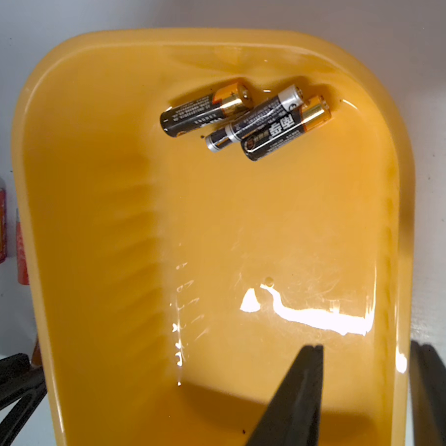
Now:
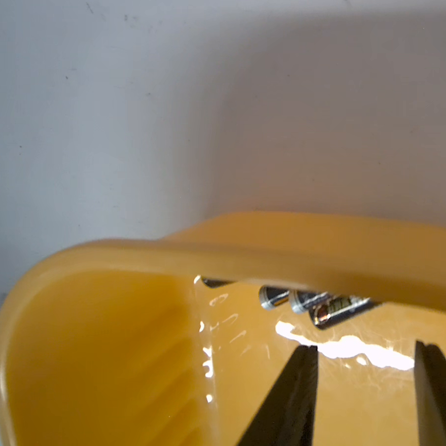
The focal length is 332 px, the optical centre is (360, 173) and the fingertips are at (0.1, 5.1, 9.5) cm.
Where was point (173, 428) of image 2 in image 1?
[133, 251]
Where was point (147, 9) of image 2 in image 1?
out of view
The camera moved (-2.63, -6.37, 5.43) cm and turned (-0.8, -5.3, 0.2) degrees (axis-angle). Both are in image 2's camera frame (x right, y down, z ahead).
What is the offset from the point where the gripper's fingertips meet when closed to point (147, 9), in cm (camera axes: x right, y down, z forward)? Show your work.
In image 1: out of view, so can't triangulate
Depth ≈ 13.0 cm
Right of the camera ≈ -8.4 cm
Down from the camera ≈ -6.0 cm
From the fingertips = (right, down, depth) - fingertips = (-8.4, -6.0, 13.0) - (0.1, 5.1, 9.5) = (-8.5, -11.1, 3.5) cm
Between the fingers? no
